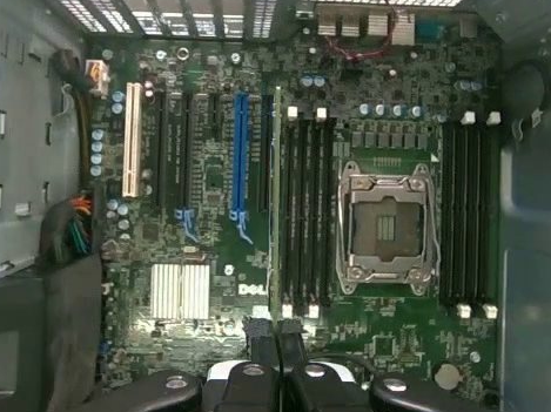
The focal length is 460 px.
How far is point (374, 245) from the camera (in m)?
0.358
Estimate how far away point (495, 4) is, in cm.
29.9
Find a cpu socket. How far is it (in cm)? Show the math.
Position in the image: (388, 244)
Edge pixels: (386, 282), (389, 175)
Apparent span = sqrt((389 - 386)^2 + (282 - 175)^2) = 107 px
Physical span: about 8.3 cm
Distance = focal length * physical span / apparent span = 460 * 8.3 / 107 = 35.7 cm
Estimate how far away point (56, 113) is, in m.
0.313
